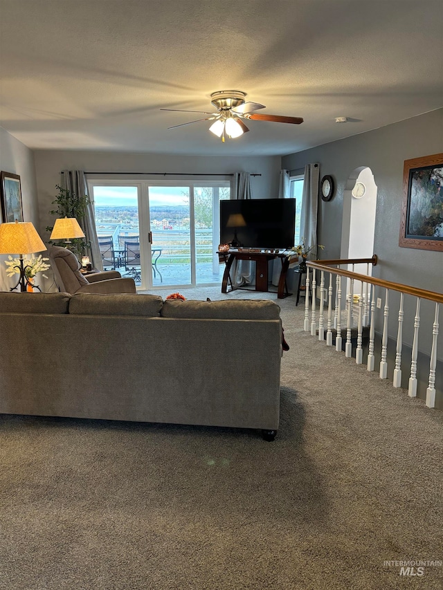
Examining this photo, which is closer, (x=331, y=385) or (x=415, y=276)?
(x=331, y=385)

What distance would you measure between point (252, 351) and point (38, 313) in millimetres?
1390

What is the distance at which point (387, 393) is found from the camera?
11.3 ft

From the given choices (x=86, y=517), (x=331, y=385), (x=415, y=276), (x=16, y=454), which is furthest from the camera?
(x=415, y=276)

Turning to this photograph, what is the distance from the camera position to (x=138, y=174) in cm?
748

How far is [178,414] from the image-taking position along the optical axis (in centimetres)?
276

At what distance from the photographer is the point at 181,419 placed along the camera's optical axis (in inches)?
109

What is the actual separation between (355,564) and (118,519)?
1.08m

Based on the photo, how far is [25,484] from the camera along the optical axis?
7.59 ft

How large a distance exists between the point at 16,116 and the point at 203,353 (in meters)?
3.44

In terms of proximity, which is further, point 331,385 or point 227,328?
point 331,385

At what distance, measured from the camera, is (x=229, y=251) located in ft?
24.6

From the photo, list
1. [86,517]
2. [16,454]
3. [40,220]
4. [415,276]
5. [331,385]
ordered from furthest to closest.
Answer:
[40,220] > [415,276] > [331,385] > [16,454] > [86,517]

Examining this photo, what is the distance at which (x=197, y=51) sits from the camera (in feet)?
8.48

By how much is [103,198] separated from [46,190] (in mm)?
929

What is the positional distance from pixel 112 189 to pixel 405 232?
193 inches

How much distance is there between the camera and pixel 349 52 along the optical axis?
2.63 m

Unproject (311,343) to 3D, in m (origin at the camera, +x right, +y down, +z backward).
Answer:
(1.01, 0.54, -4.79)

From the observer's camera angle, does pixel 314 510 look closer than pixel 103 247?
Yes

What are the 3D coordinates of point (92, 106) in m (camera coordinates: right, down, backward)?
(-1.18, -1.73, -3.92)

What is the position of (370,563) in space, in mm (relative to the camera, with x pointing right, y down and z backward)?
(624, 1123, -1796)

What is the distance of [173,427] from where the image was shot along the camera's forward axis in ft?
9.61

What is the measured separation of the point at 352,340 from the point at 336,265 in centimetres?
113
